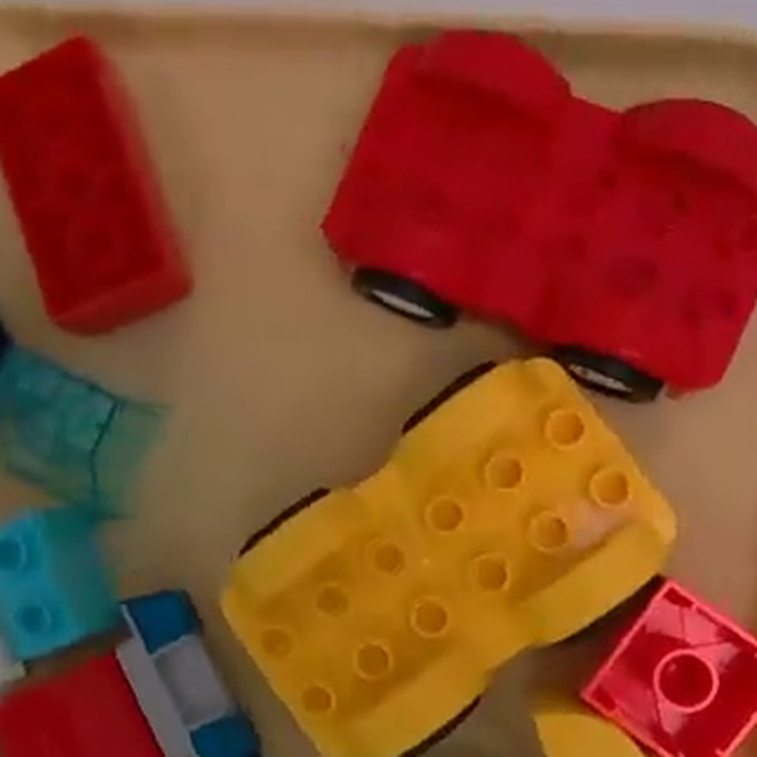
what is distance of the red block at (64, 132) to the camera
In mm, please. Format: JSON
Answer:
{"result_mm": 222}
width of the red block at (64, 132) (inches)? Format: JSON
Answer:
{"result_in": 1.4}
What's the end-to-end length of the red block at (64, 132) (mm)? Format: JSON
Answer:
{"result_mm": 68}
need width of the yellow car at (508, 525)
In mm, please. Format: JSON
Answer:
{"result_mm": 51}
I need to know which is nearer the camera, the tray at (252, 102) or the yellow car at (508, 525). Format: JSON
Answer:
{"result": "yellow car"}
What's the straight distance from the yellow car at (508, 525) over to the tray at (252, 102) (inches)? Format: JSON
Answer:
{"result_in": 5.0}
